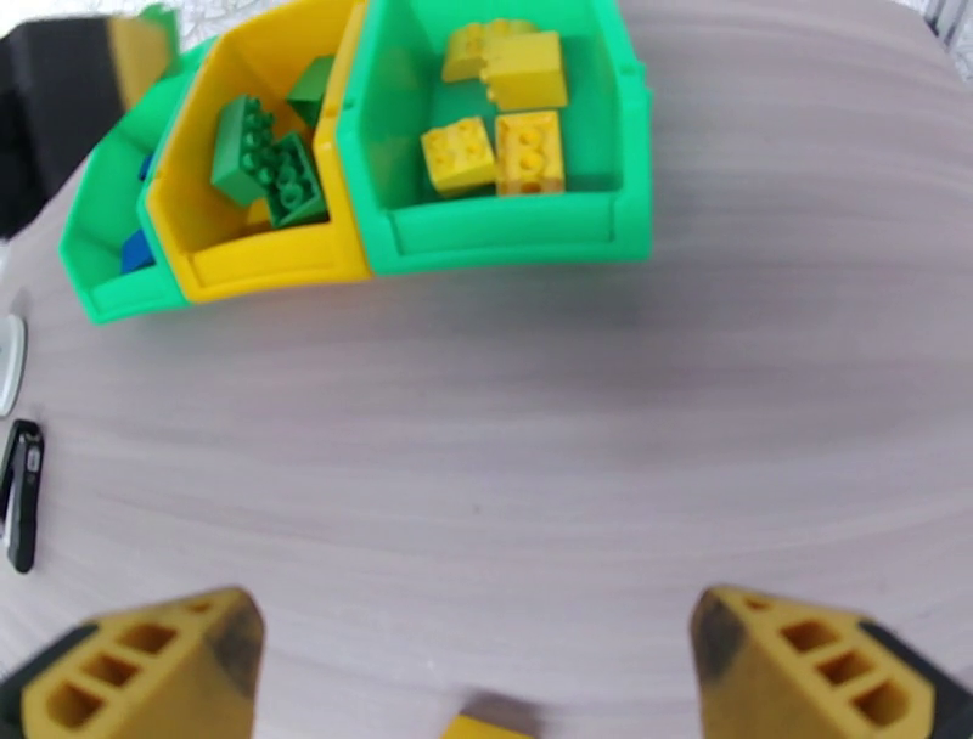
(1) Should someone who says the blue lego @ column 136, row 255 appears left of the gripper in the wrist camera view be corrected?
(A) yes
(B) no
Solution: B
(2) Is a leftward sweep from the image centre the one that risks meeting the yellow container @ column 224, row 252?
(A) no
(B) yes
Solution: B
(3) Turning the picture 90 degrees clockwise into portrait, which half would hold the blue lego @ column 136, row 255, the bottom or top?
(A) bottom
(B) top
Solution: B
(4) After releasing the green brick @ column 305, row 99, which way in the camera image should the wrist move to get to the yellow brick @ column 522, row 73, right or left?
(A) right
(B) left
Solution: A
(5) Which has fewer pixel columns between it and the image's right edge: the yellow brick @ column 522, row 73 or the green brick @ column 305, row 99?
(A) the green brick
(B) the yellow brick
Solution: B
